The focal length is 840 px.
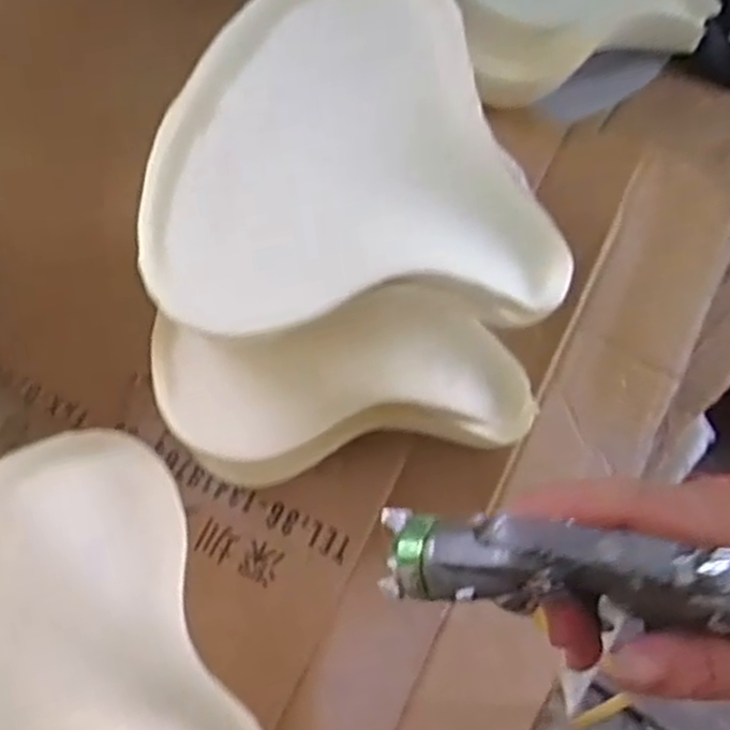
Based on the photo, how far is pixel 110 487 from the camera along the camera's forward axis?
1.751 feet

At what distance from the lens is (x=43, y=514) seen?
0.525 meters

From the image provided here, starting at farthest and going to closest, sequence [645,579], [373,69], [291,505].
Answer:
1. [291,505]
2. [373,69]
3. [645,579]

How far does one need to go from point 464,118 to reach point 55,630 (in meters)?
0.399

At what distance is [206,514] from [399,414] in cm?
17.3

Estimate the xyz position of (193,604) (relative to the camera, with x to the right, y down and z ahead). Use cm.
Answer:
(-12.7, 17.7, 61.3)

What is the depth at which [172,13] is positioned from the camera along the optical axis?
78.7 cm

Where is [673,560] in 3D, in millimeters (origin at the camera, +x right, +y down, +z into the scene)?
(88, 56, 242)

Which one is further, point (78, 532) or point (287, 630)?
point (287, 630)

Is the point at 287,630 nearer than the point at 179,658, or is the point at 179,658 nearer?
the point at 179,658

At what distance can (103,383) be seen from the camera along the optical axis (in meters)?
0.674

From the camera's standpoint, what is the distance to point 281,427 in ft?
1.816

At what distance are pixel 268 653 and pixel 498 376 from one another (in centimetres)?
25.9

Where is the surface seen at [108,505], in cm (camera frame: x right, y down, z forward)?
(-16.4, 9.0, 53.2)

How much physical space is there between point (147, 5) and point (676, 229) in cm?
51.6

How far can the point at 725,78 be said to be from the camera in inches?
31.20

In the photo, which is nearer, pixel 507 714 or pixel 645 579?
pixel 645 579

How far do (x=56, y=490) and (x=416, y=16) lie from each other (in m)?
0.360

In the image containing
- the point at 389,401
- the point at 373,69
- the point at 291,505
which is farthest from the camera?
the point at 291,505

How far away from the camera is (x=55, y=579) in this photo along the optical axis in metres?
0.521

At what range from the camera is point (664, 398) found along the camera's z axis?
2.240ft

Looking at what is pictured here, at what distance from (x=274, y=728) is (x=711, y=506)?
0.416 meters

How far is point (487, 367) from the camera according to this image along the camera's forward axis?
59.2cm
